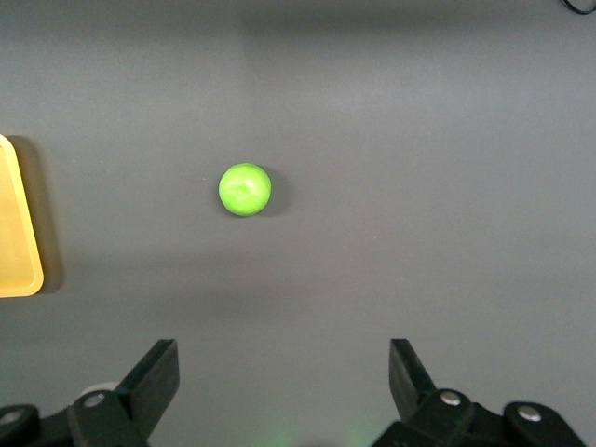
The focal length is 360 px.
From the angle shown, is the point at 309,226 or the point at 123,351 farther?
the point at 123,351

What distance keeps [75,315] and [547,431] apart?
705 mm

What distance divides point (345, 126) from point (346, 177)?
0.257 ft

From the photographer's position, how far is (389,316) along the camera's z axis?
61.9 cm

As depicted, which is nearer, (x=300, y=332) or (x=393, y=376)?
(x=393, y=376)

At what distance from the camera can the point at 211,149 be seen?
0.56 meters

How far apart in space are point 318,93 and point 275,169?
0.431ft

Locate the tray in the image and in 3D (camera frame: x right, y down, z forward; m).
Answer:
(14, 233), at (-0.472, 0.014, 0.589)

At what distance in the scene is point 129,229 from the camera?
0.59 meters

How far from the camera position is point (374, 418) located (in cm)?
66.4

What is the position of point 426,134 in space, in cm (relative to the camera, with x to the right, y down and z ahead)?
(19.4, -13.9, 55.3)

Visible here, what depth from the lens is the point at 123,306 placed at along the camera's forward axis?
24.27 inches

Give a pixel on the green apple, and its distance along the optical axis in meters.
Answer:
[246, 188], 0.502 meters

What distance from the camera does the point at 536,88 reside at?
539 mm

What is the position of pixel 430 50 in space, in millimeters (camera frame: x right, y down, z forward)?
(192, -257, 528)

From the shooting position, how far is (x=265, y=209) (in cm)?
58.0

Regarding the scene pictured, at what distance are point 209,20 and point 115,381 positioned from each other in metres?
0.63

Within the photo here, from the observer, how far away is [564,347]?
0.63 m

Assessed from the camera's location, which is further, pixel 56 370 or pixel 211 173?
pixel 56 370
